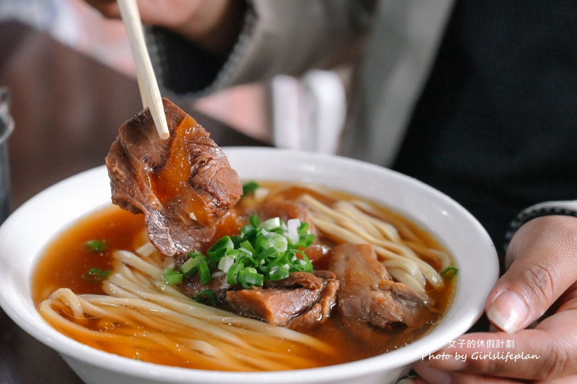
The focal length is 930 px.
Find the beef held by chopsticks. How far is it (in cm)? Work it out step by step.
Position in the image: (172, 179)
Endpoints: (134, 116), (210, 239)
Span in pixels = √((210 − 134)² + (239 − 116)²) = 145 px
Real span ≈ 5.6 cm
Distance = focal length × real span / span in pixels = 930 × 5.6 / 145 = 35.9 cm
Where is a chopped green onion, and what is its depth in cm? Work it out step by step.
Position in the image: (251, 255)
Endpoints: (165, 277), (314, 237)
Span in pixels = √((314 − 165)² + (277 − 237)²) = 154 px
Real span ≈ 6.3 cm
Distance = focal length × real span / span in pixels = 930 × 6.3 / 154 = 38.0 cm
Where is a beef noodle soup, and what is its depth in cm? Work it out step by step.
Position in the image: (249, 320)
Endpoints: (36, 296), (452, 279)
Span in pixels = √((452 − 36)² + (296 − 279)²) = 416 px
Real span ≈ 17.0 cm
Distance = focal length × real span / span in pixels = 930 × 17.0 / 416 = 38.0 cm
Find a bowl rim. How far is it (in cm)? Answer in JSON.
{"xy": [238, 377], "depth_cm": 29.6}
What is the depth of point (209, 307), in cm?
37.8
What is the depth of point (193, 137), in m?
0.36
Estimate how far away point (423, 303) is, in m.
0.37
